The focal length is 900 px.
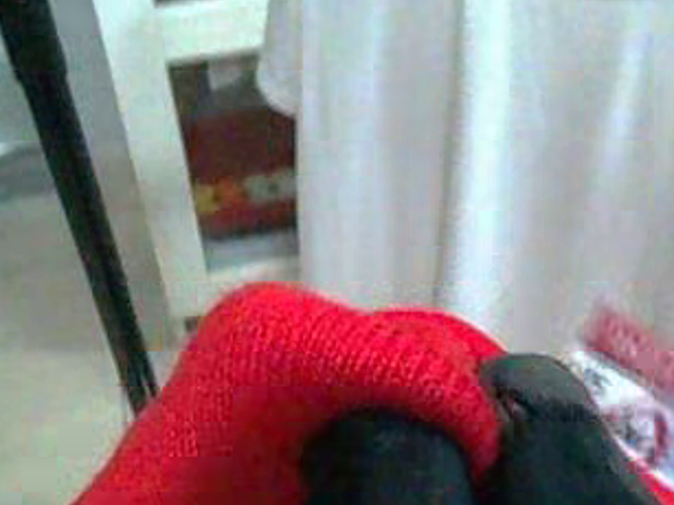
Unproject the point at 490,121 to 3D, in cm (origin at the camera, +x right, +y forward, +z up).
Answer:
(9.3, 54.2, 7.8)

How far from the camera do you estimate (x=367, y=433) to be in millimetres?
71

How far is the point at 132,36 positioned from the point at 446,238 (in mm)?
526

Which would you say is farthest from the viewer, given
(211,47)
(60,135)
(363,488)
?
(211,47)

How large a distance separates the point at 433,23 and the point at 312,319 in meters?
0.484

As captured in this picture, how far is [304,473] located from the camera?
0.264 feet

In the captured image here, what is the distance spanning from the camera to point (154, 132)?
105.2cm

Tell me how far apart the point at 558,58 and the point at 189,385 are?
0.465 meters

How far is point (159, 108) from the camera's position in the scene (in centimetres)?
103.6

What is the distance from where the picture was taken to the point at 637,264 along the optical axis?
57.0cm

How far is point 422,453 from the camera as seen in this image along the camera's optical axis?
0.226 ft

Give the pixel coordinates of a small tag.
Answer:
(661, 396)

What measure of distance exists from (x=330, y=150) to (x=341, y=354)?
1.839ft

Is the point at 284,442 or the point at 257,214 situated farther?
the point at 257,214

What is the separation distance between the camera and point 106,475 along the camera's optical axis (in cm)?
9.8

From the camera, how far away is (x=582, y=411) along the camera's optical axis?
7.8cm

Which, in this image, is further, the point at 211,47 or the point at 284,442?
the point at 211,47

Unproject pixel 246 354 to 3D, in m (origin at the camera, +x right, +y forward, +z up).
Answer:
(-0.008, 0.080, -0.009)
